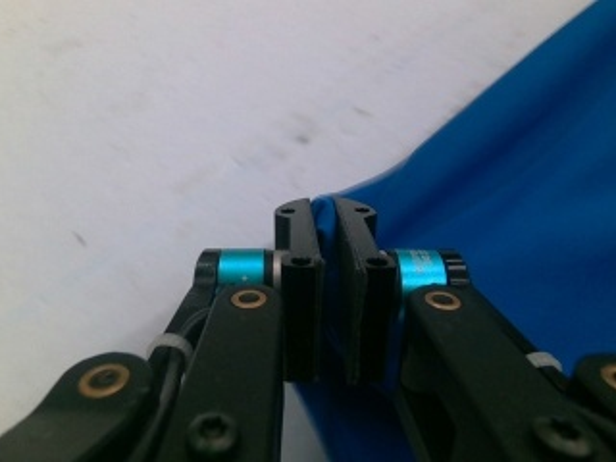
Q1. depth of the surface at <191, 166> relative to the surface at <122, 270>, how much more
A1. That's about 2.5 cm.

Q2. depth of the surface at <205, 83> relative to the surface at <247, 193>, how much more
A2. That's about 2.9 cm.

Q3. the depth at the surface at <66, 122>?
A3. I'd estimate 17.1 cm.

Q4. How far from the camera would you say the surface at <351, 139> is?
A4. About 18.0 cm from the camera.

